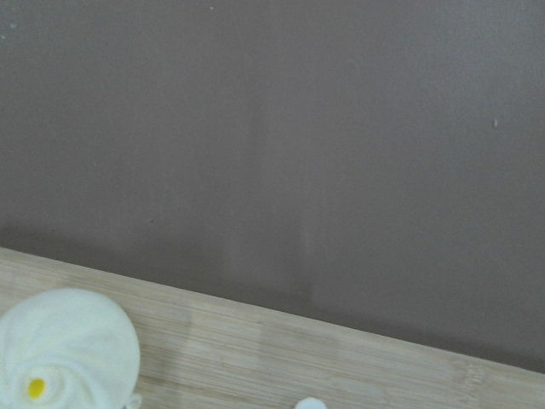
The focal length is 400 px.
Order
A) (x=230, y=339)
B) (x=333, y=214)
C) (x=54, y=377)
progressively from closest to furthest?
(x=54, y=377) → (x=230, y=339) → (x=333, y=214)

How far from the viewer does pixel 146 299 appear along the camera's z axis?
0.584ft

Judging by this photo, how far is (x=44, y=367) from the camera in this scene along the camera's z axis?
0.136m

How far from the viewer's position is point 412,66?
209 mm

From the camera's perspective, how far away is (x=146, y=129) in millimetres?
198

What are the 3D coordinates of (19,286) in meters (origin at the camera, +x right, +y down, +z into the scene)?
(-0.112, 0.035, 0.174)

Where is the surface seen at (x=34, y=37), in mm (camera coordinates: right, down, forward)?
(-119, -85, 197)

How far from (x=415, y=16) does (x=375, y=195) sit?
3.87 inches

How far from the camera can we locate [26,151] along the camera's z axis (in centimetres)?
19.3

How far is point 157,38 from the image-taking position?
20.1 cm

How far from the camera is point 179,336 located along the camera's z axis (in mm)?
178

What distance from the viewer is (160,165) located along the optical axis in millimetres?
197

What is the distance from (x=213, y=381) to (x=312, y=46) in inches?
6.72

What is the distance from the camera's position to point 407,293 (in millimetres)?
203

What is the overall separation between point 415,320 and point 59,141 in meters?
0.200

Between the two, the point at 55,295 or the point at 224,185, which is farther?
the point at 224,185

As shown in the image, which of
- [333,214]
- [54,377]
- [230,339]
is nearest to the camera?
[54,377]

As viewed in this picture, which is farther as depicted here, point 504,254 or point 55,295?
point 504,254

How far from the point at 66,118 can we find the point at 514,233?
23.7 centimetres

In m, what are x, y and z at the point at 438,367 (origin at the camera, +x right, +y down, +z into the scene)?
(0.078, 0.076, 0.186)

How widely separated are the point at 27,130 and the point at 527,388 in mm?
273

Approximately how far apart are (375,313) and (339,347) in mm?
30

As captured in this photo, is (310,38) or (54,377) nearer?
(54,377)
